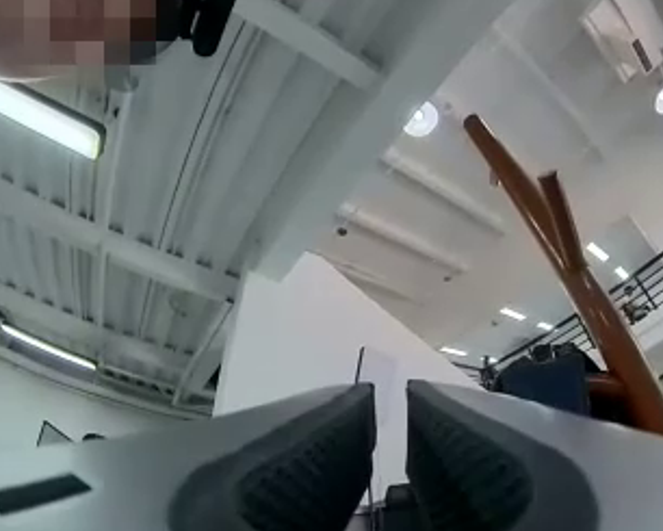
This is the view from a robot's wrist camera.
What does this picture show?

You are looking up from between two dark, ridged gripper fingers at a white indoor space with ceiling beams, lights, a white wall or panel, a forked brown wooden piece and a railing on the right.

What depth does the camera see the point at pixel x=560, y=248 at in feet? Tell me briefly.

Somewhere near 0.9 feet.

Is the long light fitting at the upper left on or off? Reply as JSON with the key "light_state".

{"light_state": "on"}

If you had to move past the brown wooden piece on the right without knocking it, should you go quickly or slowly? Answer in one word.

Slowly

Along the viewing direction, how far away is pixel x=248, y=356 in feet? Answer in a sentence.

The depth is 6.7 feet.

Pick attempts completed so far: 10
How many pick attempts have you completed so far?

10 pick attempts

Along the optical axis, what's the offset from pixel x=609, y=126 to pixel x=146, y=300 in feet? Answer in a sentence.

My estimate is -4.0 feet.

